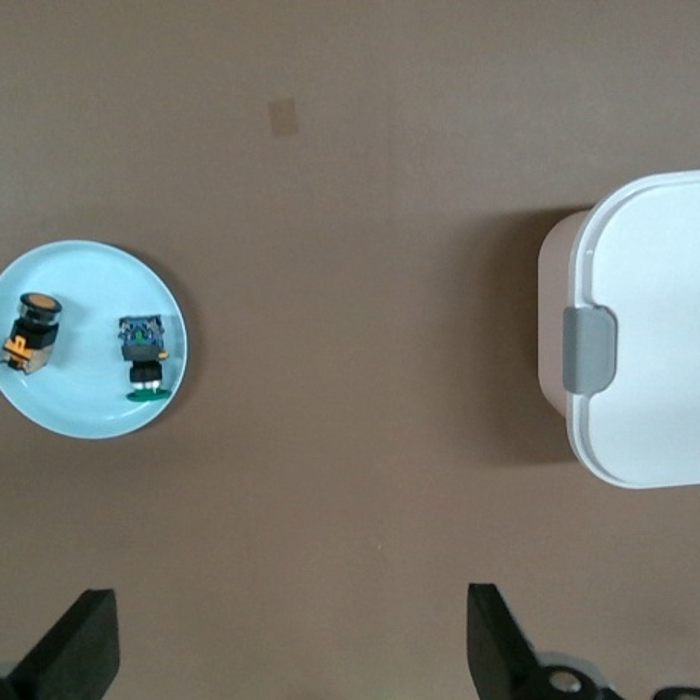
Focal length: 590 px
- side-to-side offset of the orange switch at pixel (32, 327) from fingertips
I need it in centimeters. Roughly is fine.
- 25 cm left
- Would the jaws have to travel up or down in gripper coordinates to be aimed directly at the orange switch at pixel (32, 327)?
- up
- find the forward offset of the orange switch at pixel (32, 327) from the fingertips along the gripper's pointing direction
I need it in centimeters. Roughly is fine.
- 36 cm
